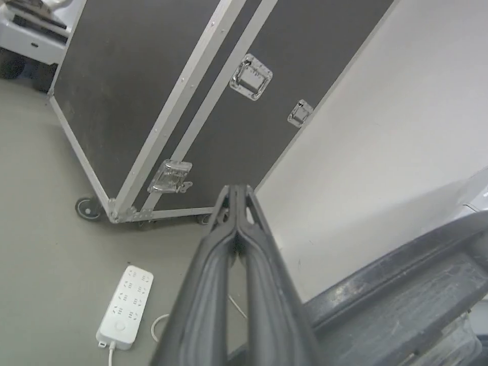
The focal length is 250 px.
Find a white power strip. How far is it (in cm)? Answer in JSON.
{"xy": [125, 307], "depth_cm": 69.4}
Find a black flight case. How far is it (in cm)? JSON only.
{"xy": [171, 86], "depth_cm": 63.6}
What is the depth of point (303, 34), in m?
0.763
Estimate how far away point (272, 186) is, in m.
1.283
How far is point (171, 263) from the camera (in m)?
0.964
